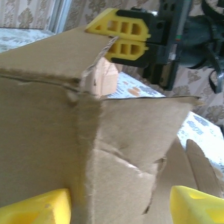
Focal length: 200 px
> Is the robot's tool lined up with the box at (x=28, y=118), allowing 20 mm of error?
no
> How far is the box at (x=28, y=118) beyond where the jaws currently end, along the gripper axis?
0.005 m
